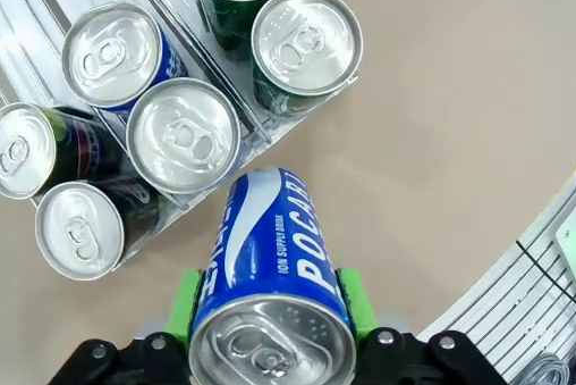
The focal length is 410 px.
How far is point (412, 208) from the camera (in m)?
0.333
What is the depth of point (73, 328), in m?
0.316
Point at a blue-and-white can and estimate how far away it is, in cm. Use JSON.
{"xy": [272, 341], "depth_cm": 10.7}
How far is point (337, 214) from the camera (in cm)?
32.9
